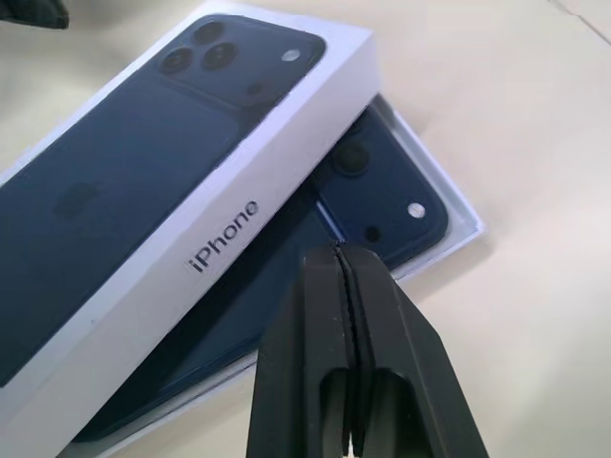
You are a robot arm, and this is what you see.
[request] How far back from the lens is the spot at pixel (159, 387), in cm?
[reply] The spot at pixel (159, 387) sits about 12.1cm away.
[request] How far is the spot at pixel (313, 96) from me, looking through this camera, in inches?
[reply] The spot at pixel (313, 96) sits about 4.4in away.
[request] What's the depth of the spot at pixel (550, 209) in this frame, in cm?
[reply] Roughly 13.0cm from the viewpoint.
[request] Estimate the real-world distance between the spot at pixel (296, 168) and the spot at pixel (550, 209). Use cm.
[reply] Close to 9.0cm.
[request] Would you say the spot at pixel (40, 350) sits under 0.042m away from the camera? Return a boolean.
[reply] False
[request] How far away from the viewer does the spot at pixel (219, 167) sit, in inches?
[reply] Somewhere near 4.3in.
